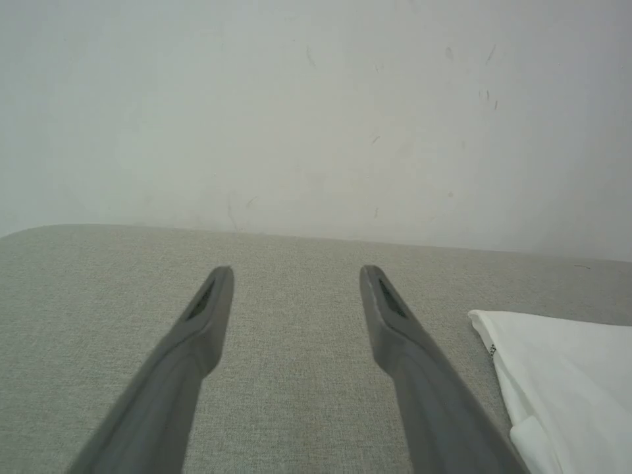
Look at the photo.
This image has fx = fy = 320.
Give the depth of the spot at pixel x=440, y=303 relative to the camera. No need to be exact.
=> Roughly 33 centimetres
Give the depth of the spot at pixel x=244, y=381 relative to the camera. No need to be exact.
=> Roughly 23 centimetres
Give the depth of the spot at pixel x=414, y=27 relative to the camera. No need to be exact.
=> Roughly 45 centimetres
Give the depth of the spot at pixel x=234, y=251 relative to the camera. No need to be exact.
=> Roughly 39 centimetres
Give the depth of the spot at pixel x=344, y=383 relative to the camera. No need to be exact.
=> Roughly 23 centimetres
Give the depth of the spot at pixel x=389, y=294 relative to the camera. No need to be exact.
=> Roughly 9 centimetres
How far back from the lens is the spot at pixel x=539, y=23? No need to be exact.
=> Roughly 45 centimetres
